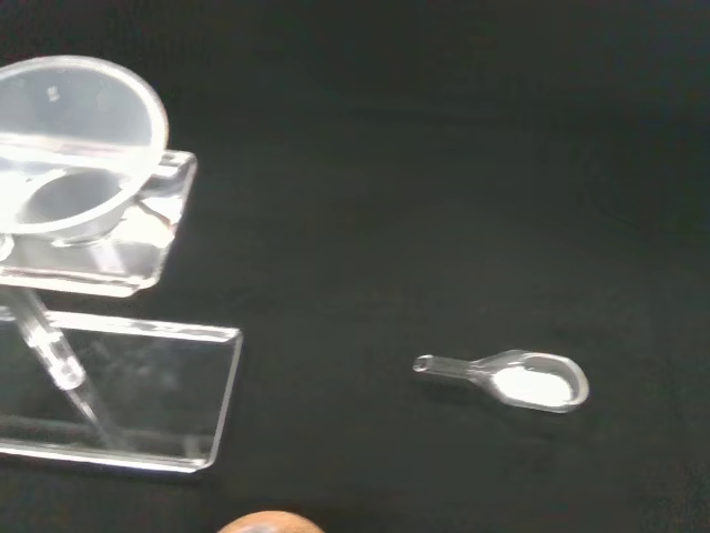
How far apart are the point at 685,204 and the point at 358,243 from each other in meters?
0.264

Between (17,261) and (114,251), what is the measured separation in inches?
1.47

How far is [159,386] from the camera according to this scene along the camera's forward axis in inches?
16.92

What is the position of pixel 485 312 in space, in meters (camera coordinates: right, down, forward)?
(0.089, 0.031, 0.475)

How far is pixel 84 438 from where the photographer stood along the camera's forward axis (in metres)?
0.408

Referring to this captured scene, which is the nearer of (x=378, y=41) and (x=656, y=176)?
(x=656, y=176)

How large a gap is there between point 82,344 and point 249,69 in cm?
30.6

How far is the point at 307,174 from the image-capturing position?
54.9cm

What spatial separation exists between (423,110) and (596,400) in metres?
0.294

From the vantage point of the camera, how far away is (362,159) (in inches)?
22.16

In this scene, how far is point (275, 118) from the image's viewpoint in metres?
0.589

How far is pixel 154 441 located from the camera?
40.8cm

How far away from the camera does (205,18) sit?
2.192 ft

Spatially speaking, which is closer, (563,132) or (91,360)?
(91,360)

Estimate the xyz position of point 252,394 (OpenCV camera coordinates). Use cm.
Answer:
(-6.7, 8.1, 43.0)

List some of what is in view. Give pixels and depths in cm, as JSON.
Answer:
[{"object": "small scoop", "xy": [507, 378], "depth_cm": 43.6}]

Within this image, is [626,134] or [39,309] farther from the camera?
[626,134]

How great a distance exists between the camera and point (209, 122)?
58.2 centimetres
